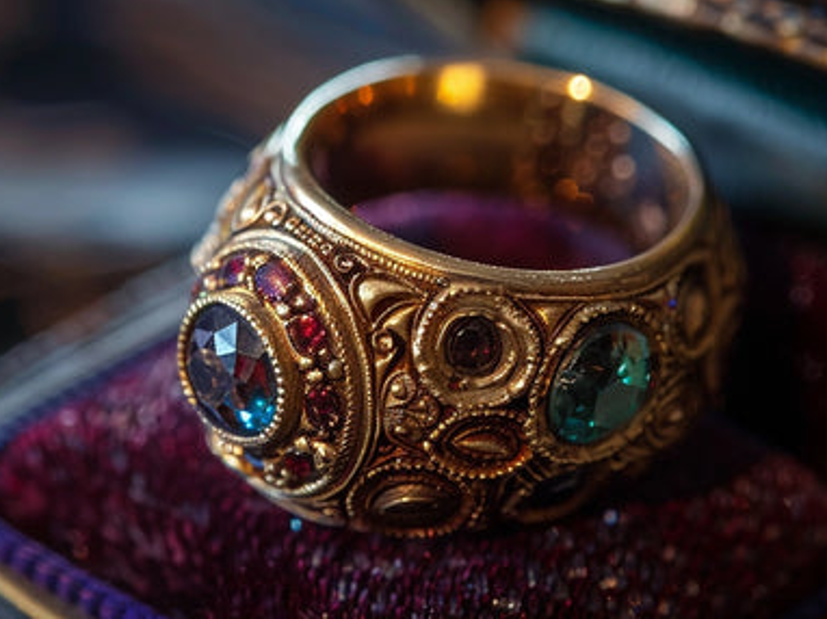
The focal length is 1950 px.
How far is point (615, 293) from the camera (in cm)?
8.6
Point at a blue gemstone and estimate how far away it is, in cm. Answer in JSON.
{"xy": [230, 371], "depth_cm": 8.7}
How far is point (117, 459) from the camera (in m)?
0.099
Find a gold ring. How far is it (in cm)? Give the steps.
Location: (460, 297)
Edge pixels: (182, 375), (728, 224)
Apparent size = √((728 − 182)² + (375 − 224)²) = 566 px
Actual size ≈ 2.6 cm
Distance from the camera = focal length × actual size / apparent size = 1950 × 2.6 / 566 = 9.0 cm
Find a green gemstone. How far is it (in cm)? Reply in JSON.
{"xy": [600, 384], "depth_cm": 8.6}
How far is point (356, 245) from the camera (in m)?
0.086
